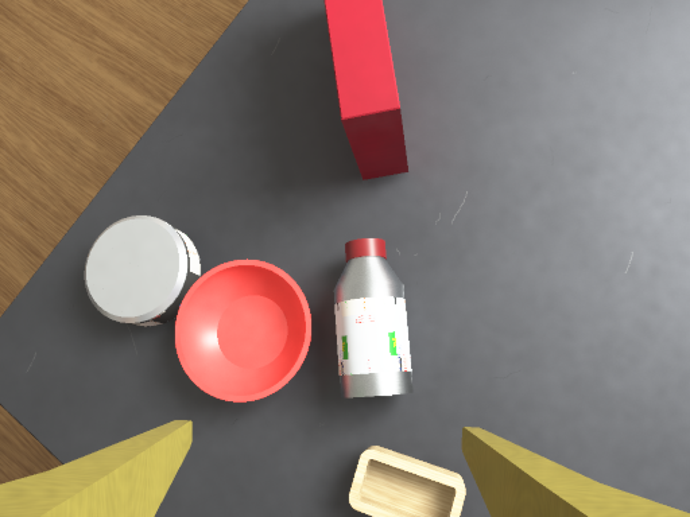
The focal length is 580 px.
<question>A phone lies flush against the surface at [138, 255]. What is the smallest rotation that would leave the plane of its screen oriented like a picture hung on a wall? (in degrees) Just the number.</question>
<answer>90</answer>
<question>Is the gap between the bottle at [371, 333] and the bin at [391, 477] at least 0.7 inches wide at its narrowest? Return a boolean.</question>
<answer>True</answer>
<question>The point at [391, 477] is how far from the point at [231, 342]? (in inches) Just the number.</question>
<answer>6.1</answer>
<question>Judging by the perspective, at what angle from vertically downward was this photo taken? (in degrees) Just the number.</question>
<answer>15</answer>
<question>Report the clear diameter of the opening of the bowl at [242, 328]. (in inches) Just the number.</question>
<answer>3.8</answer>
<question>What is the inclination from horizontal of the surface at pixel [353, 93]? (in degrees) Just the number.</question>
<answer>0</answer>
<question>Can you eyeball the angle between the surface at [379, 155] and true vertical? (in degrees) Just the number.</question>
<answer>0</answer>
